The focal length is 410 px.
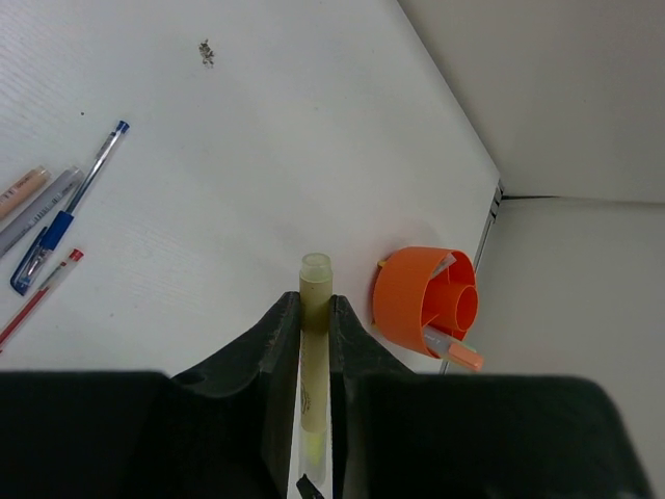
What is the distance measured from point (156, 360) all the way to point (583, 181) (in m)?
0.79

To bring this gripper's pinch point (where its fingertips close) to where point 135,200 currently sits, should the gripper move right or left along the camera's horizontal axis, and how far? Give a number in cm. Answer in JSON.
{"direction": "left", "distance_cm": 15.4}

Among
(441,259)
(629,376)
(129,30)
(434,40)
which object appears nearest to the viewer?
(129,30)

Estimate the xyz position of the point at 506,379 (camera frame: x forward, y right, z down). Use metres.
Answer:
(0.034, 0.015, 0.011)

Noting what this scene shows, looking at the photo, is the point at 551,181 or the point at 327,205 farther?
the point at 551,181

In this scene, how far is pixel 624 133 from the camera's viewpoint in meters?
0.62

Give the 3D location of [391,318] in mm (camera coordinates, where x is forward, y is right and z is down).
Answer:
(531, 82, 82)

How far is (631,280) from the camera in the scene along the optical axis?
721mm

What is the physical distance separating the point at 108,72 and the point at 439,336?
45.1 cm

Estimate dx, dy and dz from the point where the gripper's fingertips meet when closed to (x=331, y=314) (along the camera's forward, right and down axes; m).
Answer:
(-0.029, 0.007, 0.001)

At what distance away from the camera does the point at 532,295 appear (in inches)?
32.26

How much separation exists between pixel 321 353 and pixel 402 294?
38.1cm

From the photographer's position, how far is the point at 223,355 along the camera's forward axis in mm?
89

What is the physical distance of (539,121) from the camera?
661 millimetres

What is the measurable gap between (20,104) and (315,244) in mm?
301

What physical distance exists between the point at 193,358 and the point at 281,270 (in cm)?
12.9

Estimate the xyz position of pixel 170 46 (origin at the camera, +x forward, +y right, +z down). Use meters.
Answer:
(0.340, -0.133, -0.177)

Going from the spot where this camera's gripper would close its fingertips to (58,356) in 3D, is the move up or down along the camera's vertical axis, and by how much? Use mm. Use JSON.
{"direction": "down", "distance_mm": 60}

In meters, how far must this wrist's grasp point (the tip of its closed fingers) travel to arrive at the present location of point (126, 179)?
0.25

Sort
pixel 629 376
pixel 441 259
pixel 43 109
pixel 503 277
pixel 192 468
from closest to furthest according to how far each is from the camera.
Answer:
pixel 192 468
pixel 43 109
pixel 441 259
pixel 629 376
pixel 503 277

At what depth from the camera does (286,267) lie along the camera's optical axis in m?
0.46

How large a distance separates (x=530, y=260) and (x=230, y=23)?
739mm

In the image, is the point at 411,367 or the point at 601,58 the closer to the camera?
the point at 601,58

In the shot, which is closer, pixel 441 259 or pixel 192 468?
pixel 192 468

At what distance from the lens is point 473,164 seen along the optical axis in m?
0.75

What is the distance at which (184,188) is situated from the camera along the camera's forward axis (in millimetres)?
363

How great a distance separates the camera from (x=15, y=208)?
0.906 ft
